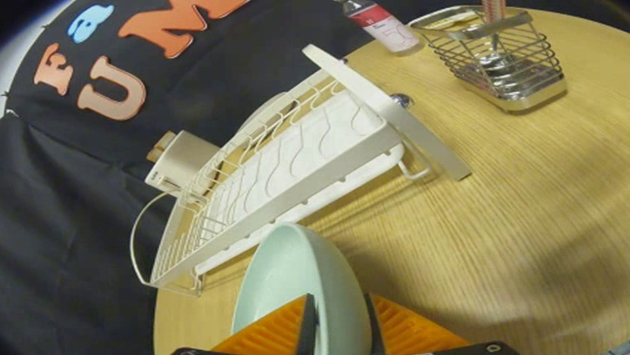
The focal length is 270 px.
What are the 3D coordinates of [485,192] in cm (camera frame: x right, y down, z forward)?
(10.8, 0.8, 15.1)

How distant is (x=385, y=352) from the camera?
0.248 feet

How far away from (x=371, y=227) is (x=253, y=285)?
0.12 metres

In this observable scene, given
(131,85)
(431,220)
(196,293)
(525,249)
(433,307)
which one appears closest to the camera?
(525,249)

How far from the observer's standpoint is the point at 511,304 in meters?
0.10

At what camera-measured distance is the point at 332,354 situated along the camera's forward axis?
7.8 centimetres

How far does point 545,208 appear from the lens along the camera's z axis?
0.11 m

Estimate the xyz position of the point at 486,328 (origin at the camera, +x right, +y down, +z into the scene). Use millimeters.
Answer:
(90, 87, 101)

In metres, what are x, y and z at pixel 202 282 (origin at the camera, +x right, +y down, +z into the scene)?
(-0.191, 0.196, 0.400)

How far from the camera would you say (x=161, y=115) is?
2.651 feet

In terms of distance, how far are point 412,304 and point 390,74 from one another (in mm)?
358

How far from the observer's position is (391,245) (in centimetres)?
18.7

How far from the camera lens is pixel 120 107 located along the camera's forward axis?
764 millimetres

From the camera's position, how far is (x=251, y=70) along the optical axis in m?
0.71

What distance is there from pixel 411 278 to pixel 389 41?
40.1 centimetres

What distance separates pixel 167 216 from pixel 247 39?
84.9cm

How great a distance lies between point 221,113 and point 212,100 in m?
0.06

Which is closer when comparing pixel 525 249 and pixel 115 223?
pixel 525 249

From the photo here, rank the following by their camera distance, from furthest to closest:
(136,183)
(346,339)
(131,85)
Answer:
1. (136,183)
2. (131,85)
3. (346,339)

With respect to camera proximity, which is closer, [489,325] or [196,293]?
[489,325]

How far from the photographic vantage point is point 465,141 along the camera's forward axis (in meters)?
0.19

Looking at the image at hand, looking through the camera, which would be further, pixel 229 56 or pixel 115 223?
pixel 115 223

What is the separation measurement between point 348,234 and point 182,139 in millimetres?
601
